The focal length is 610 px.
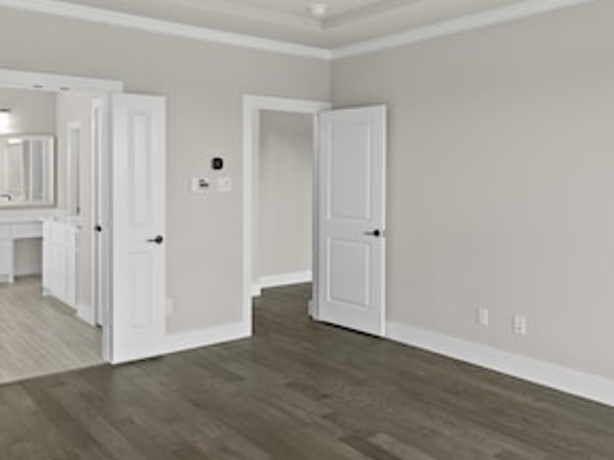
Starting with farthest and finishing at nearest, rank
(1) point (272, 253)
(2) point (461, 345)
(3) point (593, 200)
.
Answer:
1. (1) point (272, 253)
2. (2) point (461, 345)
3. (3) point (593, 200)

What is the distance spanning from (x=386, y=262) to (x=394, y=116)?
1.35 metres

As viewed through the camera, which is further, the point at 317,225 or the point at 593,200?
the point at 317,225

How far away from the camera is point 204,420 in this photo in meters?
3.91

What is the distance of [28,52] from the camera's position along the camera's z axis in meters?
4.44

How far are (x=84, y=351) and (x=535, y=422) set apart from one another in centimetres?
357

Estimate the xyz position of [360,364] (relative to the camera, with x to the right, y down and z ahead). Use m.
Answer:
(0.43, 1.05, 4.98)

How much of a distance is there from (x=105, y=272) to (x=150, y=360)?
0.80 m

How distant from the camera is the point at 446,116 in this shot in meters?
5.12

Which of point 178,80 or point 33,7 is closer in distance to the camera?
point 33,7

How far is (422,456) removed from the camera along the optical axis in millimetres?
3420

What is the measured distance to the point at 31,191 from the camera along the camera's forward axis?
28.0ft

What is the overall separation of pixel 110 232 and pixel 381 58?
9.50 feet

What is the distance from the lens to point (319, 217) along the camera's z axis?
20.6 ft

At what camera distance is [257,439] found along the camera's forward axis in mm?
3641

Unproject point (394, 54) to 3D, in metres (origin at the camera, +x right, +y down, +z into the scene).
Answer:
(0.81, -1.63, 5.54)

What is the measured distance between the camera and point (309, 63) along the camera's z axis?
6.07 m

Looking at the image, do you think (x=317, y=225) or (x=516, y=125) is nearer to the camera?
(x=516, y=125)

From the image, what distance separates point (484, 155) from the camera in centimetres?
484

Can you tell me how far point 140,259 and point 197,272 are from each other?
1.94ft

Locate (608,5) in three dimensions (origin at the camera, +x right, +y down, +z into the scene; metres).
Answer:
(2.03, -1.52, 3.97)

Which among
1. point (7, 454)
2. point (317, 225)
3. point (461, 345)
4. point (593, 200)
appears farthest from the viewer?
point (317, 225)

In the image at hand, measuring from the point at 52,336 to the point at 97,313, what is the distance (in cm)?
43
